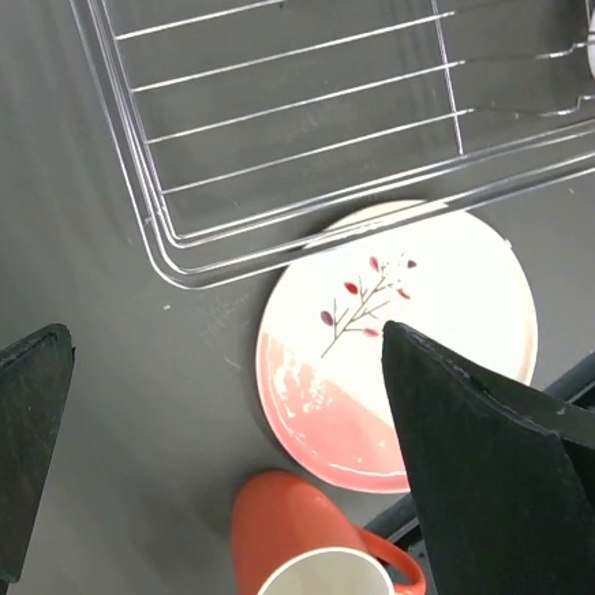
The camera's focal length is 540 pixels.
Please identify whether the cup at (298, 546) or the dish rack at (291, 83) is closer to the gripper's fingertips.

The cup.

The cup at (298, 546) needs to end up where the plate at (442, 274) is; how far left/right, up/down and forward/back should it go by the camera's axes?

Right 11.4 cm / up 14.5 cm / forward 8.8 cm.

